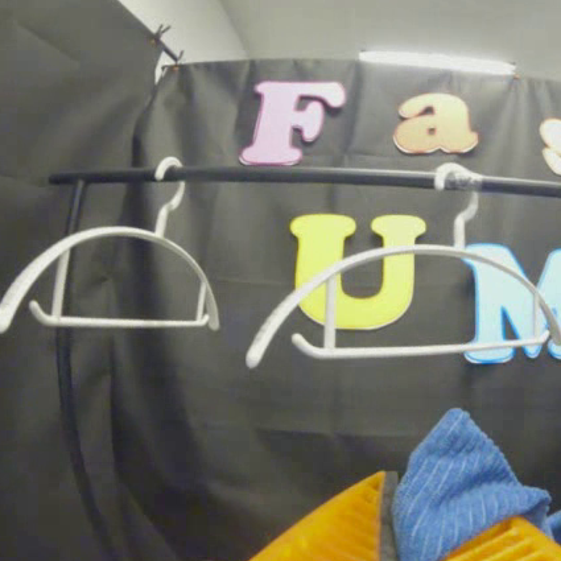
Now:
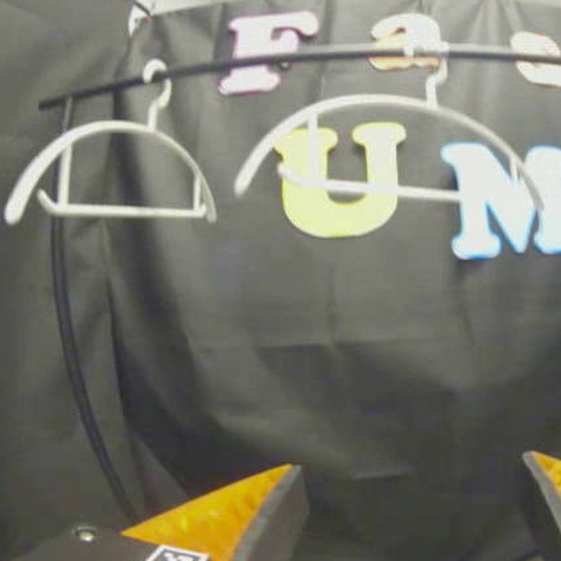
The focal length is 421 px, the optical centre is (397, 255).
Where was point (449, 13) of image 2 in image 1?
[479, 94]
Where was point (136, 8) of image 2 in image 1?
[164, 54]
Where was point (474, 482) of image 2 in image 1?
out of view
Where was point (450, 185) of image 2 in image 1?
[467, 289]
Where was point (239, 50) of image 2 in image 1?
[263, 118]
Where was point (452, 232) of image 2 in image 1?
[465, 337]
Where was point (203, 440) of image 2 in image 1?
[195, 504]
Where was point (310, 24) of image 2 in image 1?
[338, 95]
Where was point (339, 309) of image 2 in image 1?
[346, 402]
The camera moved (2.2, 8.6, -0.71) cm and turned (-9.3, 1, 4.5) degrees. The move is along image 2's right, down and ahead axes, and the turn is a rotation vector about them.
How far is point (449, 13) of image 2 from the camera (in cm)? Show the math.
Same point in image 1: (479, 94)
Lens distortion: too large to triangulate
Estimated depth ≈ 108.7 cm
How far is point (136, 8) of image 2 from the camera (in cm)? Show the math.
Same point in image 1: (164, 54)
Lens distortion: too large to triangulate
Estimated depth ≈ 105.1 cm
